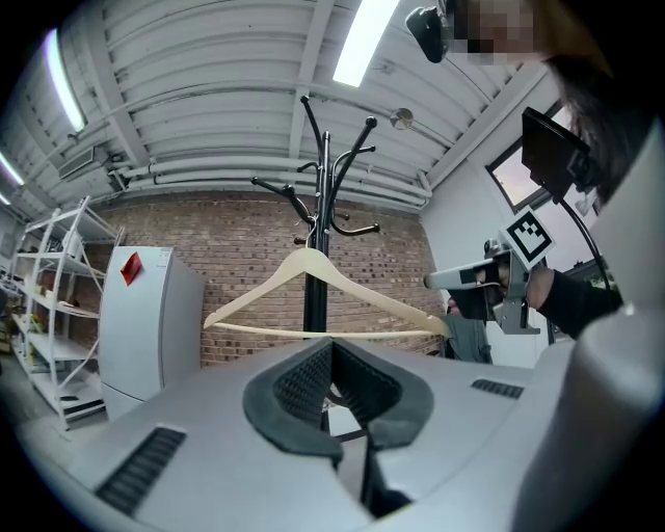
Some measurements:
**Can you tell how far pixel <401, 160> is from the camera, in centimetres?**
182.1 centimetres

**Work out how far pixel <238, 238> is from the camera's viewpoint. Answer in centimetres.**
138.6 centimetres

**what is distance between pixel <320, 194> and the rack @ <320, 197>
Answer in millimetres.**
10 millimetres

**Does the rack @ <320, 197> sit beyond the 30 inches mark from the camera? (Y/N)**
N

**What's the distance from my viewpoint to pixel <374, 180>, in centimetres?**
165.5 centimetres

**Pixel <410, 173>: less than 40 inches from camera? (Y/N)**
N

